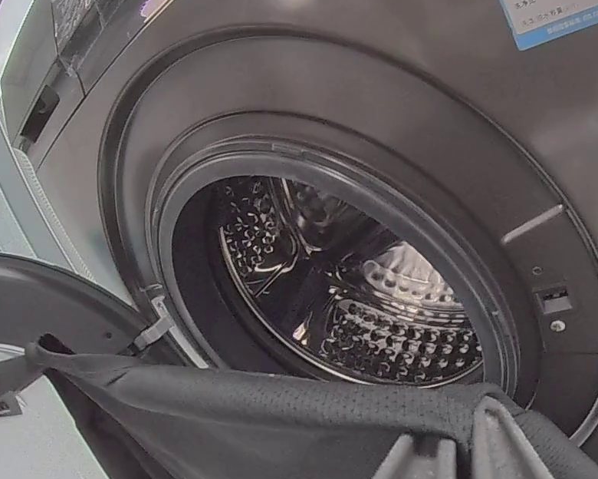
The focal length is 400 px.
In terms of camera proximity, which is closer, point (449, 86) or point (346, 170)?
point (449, 86)

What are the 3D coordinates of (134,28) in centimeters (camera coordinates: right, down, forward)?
(-11.9, -13.4, 25.4)

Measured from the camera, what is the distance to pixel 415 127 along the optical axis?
19.1cm

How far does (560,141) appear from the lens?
0.15 metres

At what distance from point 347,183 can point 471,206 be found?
7.1cm

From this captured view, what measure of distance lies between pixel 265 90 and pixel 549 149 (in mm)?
163

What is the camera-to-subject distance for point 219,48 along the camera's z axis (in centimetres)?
23.1

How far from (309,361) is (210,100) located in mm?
329

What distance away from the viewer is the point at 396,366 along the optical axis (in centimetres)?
48.5

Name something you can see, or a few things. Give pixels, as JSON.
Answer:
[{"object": "black garment", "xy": [269, 459]}]

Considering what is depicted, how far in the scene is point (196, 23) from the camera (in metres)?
0.23

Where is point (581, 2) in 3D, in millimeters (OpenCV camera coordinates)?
(106, -95, 113)

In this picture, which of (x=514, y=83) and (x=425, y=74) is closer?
(x=514, y=83)

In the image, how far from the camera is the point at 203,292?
433mm

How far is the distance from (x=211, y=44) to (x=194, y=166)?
91 mm

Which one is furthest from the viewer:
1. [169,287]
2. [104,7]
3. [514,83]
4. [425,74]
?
[169,287]

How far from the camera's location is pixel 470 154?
18.1 cm

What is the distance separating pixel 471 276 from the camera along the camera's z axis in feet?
0.71
